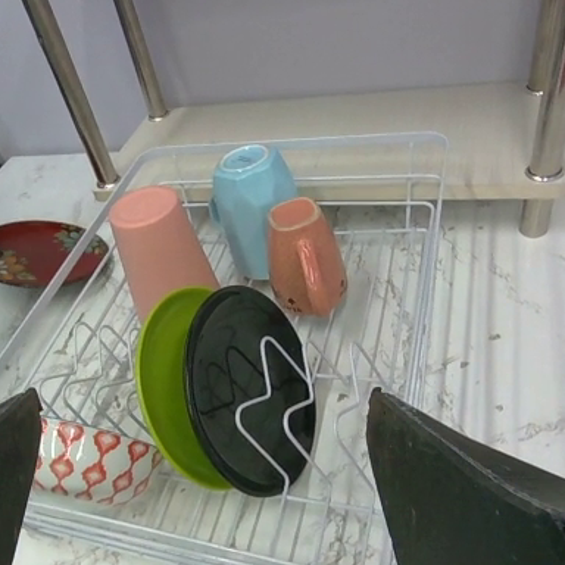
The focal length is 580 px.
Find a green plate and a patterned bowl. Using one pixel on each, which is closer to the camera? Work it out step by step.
Green plate: at (161, 352), depth ≈ 39.1 cm
Patterned bowl: at (86, 462), depth ≈ 35.1 cm
Compare the depths: 35.1 < 39.1
Closer: patterned bowl
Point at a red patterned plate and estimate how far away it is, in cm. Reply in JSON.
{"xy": [37, 246], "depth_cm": 69.4}
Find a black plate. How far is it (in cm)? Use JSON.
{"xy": [236, 318], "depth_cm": 40.9}
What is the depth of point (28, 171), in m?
0.92
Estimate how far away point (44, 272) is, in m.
0.66
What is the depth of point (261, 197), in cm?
50.8
